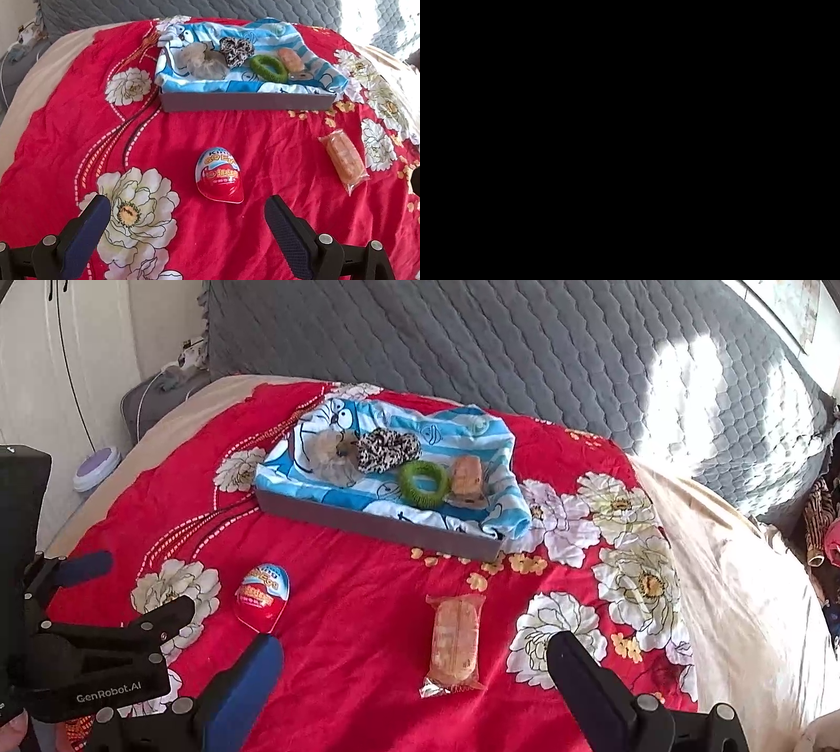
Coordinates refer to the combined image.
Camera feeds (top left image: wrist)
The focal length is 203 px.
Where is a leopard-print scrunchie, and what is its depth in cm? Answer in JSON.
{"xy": [236, 50], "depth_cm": 36.3}
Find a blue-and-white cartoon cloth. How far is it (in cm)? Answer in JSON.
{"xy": [307, 69], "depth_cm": 32.9}
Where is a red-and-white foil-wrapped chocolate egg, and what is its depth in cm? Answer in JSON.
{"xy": [219, 176], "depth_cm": 21.4}
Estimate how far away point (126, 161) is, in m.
0.265
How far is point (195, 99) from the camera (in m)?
0.299
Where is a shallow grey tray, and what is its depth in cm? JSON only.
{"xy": [244, 103], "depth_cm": 30.3}
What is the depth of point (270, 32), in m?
0.397
